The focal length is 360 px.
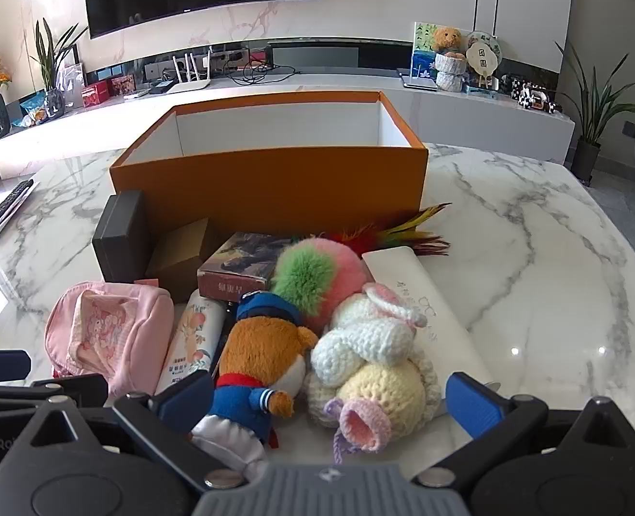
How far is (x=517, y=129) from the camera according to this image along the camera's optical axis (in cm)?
137.6

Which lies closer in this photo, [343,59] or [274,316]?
[274,316]

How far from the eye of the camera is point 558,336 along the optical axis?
28.2cm

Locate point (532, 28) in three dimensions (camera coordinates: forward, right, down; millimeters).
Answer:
(1247, 1007, -1140)

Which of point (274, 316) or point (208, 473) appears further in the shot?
point (274, 316)

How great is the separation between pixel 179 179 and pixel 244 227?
0.079 meters

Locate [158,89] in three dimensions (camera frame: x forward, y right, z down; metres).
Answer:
(1.541, -0.790, -0.850)

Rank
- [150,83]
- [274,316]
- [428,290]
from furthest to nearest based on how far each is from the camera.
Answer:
[150,83], [428,290], [274,316]

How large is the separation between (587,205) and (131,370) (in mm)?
661

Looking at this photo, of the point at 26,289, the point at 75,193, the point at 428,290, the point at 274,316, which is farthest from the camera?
the point at 75,193

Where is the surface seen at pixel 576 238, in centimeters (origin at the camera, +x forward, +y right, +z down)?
(40.5, 35.6, -3.5)

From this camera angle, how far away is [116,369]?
0.748 ft

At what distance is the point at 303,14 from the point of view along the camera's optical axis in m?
1.415

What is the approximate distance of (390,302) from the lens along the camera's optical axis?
22.9 cm

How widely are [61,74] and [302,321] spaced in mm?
2318

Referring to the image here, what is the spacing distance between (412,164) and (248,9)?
1620 mm

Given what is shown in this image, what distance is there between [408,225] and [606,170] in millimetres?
2128

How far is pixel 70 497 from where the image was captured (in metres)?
0.040

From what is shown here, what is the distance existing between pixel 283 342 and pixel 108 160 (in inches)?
24.93

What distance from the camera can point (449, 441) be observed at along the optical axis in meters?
0.217

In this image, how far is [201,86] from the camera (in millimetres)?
1493

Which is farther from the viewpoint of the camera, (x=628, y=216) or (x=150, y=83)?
(x=150, y=83)

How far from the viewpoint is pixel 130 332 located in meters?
0.236
